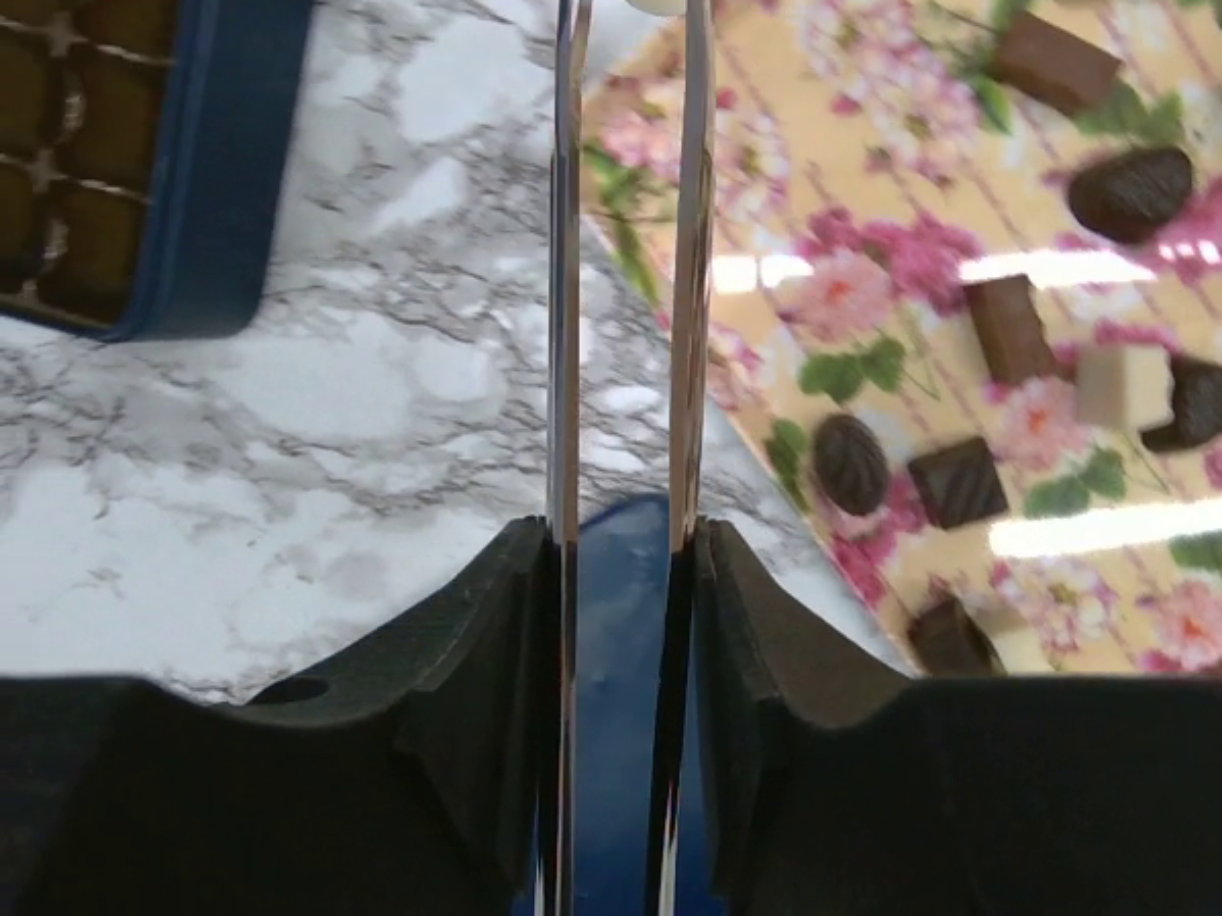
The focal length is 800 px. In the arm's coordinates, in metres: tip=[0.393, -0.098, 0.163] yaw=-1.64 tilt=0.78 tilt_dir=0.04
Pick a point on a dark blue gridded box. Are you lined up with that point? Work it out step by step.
Dark blue gridded box: at (151, 49)
Spot straight below the gripper: (684, 449)
Error right in the picture ≈ -0.186 m
Error up in the picture ≈ 0.141 m
Picture right, in the arm's axes = (cos(yaw), sin(yaw)) = (cos(-1.64), sin(-1.64)) = (-0.069, -0.998)
Picture up, in the arm's axes = (-sin(yaw), cos(yaw)) = (0.998, -0.069)
Move = error right · picture right + error up · picture up = -0.186 · (-0.069, -0.998) + 0.141 · (0.998, -0.069) = (0.154, 0.176) m
New position = tip + move = (0.393, -0.098) + (0.154, 0.176) = (0.547, 0.078) m
Distance to move = √(0.154² + 0.176²) = 0.234 m
Lined up (within 0.02 m)? 0.234 ≥ 0.02, so no
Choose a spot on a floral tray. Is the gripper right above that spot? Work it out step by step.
Floral tray: at (886, 180)
Spot straight below the gripper: (684, 449)
Error right in the picture ≈ 0.069 m
Error up in the picture ≈ 0.092 m
Picture right, in the arm's axes = (cos(yaw), sin(yaw)) = (cos(-1.64), sin(-1.64)) = (-0.069, -0.998)
Picture up, in the arm's axes = (-sin(yaw), cos(yaw)) = (0.998, -0.069)
Move = error right · picture right + error up · picture up = 0.069 · (-0.069, -0.998) + 0.092 · (0.998, -0.069) = (0.087, -0.075) m
New position = tip + move = (0.393, -0.098) + (0.087, -0.075) = (0.480, -0.173) m
Distance to move = √(0.087² + (-0.075)²) = 0.115 m
Lined up (within 0.02 m)? 0.115 ≥ 0.02, so no
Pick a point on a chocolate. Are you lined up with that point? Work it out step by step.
Chocolate: at (849, 466)
Spot straight below the gripper: (684, 449)
Error right in the picture ≈ 0.057 m
Error up in the picture ≈ -0.004 m
Picture right, in the arm's axes = (cos(yaw), sin(yaw)) = (cos(-1.64), sin(-1.64)) = (-0.069, -0.998)
Picture up, in the arm's axes = (-sin(yaw), cos(yaw)) = (0.998, -0.069)
Move = error right · picture right + error up · picture up = 0.057 · (-0.069, -0.998) + (-0.004) · (0.998, -0.069) = (-0.008, -0.057) m
New position = tip + move = (0.393, -0.098) + (-0.008, -0.057) = (0.385, -0.155) m
Distance to move = √((-0.008)² + (-0.057)²) = 0.058 m
Lined up (within 0.02 m)? 0.058 ≥ 0.02, so no
